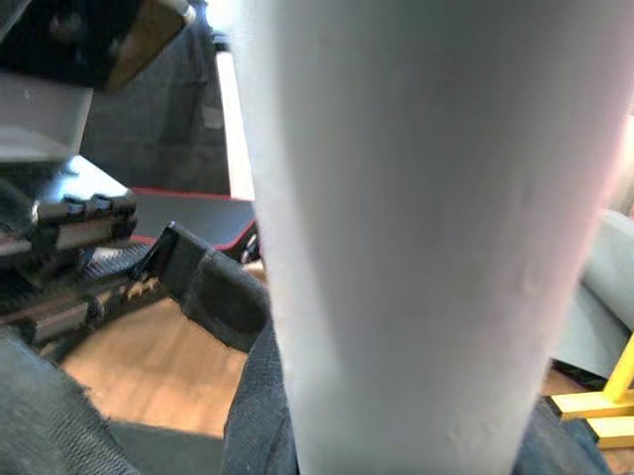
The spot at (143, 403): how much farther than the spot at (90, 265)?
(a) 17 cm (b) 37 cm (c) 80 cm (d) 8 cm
c
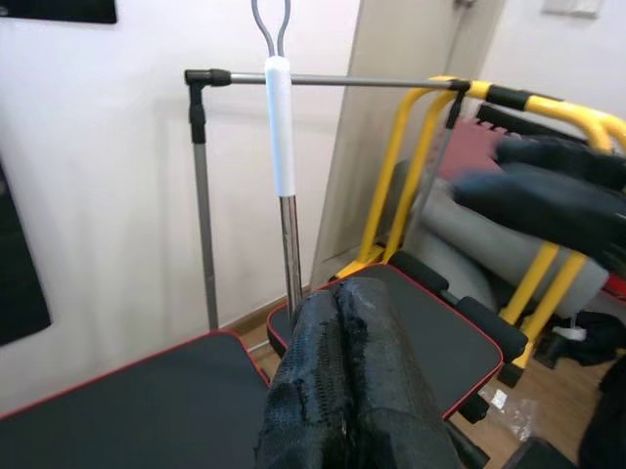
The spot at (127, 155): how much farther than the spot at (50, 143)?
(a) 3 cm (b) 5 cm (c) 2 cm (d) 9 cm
d
